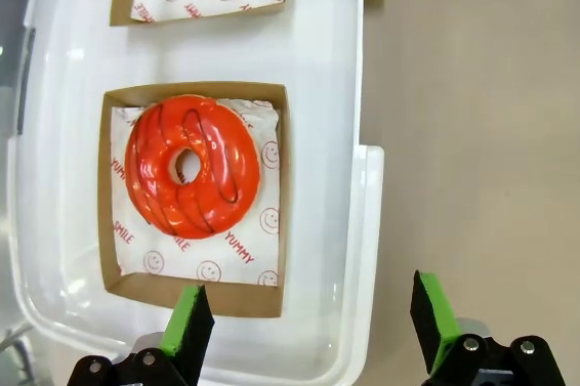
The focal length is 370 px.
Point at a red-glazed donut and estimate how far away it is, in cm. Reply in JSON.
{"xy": [198, 209], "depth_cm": 21.7}
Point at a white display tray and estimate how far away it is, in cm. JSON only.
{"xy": [300, 357], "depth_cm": 25.4}
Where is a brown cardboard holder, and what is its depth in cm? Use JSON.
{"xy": [231, 299], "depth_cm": 24.0}
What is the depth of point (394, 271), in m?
0.246
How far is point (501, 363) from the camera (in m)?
0.087
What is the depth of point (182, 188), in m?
0.219
